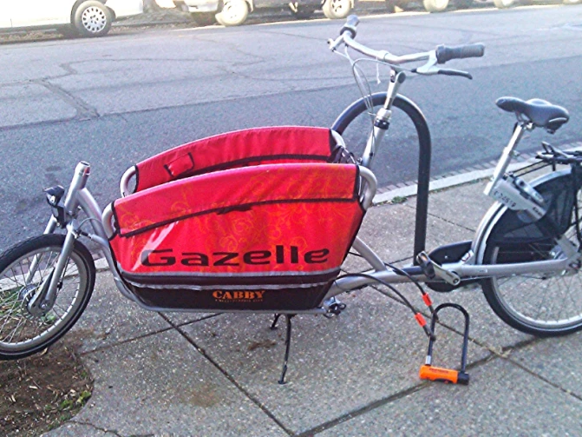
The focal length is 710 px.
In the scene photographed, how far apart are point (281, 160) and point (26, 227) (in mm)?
2443

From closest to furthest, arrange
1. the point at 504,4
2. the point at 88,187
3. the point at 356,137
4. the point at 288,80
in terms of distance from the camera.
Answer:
the point at 356,137 < the point at 88,187 < the point at 288,80 < the point at 504,4

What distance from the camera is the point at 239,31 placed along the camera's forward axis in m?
14.5

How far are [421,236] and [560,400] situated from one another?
1.10 metres

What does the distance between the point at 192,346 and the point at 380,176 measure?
3040mm

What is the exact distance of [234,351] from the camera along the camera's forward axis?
11.2 feet

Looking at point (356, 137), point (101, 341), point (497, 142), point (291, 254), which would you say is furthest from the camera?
point (497, 142)

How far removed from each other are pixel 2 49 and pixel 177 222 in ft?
35.4

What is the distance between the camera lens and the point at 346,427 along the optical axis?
2.87 m

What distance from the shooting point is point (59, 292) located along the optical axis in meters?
3.36

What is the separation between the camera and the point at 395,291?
320 centimetres

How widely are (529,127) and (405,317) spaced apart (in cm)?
115

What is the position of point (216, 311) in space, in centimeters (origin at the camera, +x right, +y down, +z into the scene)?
(-33, 41, 315)

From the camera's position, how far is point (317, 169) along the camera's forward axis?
2830 mm

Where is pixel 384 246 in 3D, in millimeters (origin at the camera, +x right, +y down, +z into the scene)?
(602, 178, 4569)

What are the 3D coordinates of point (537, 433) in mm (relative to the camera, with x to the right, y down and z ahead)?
(980, 856, 2814)

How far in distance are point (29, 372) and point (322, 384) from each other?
1321 mm

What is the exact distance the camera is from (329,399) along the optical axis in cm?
305

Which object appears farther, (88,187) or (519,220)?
(88,187)

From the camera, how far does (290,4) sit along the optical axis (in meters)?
17.3

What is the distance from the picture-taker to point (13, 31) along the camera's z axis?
13428 mm

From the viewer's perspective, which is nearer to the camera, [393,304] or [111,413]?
[111,413]

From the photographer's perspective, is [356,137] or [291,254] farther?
[356,137]
